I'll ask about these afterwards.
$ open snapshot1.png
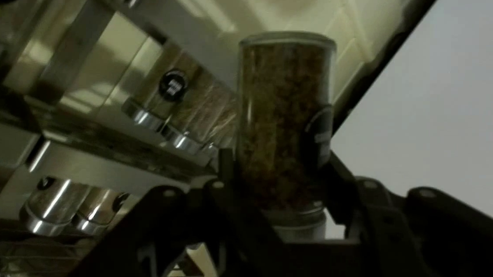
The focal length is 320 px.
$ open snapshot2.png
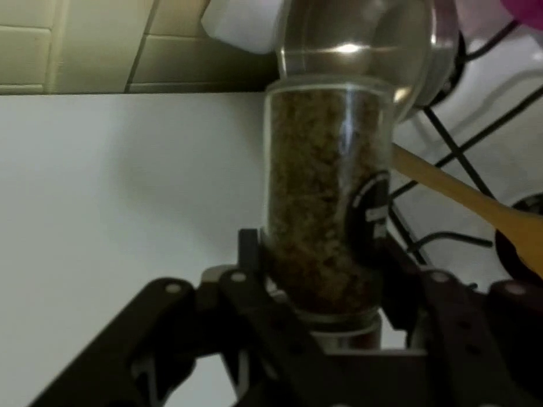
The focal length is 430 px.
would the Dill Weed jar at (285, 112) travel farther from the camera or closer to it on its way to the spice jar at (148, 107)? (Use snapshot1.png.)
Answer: farther
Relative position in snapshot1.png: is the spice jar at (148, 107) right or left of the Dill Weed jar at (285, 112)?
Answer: left
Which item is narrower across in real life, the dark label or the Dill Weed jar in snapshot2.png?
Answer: the dark label
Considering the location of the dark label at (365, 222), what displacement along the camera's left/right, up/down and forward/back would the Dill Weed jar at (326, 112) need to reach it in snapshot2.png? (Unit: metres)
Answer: 0.014 meters right, 0.036 meters down and 0.004 meters forward
